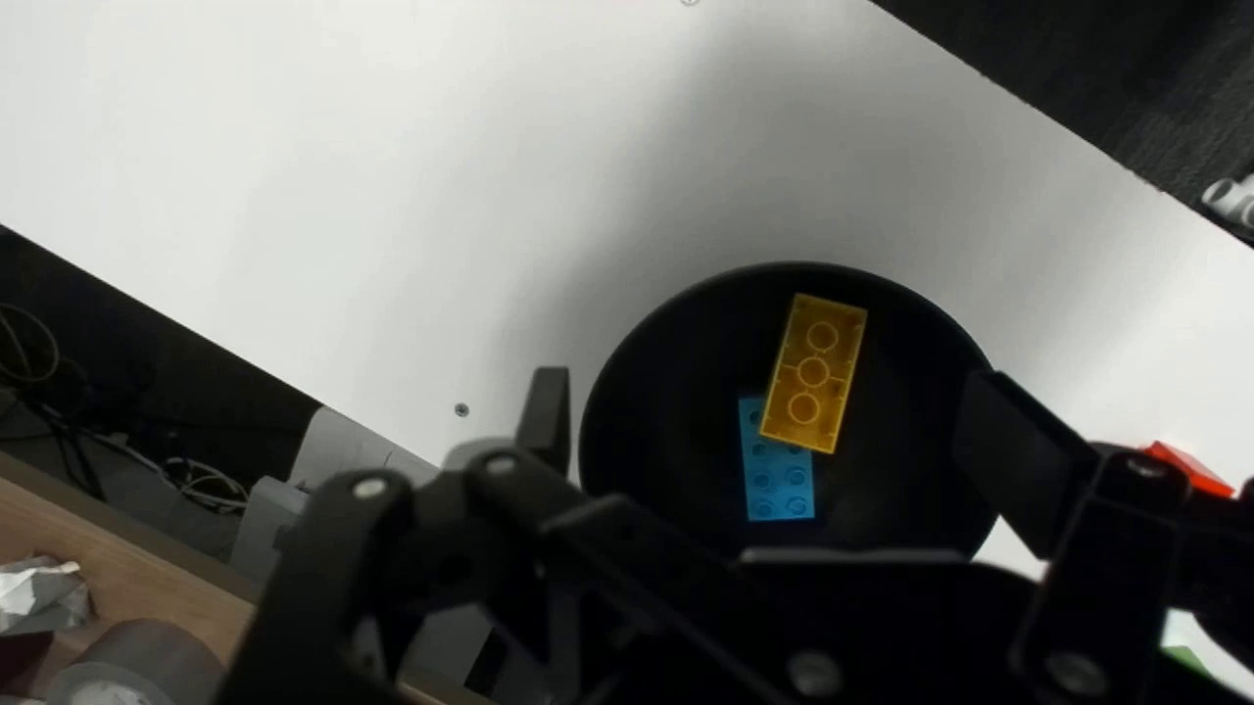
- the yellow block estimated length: 6.2 centimetres
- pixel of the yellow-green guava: not in frame
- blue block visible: yes
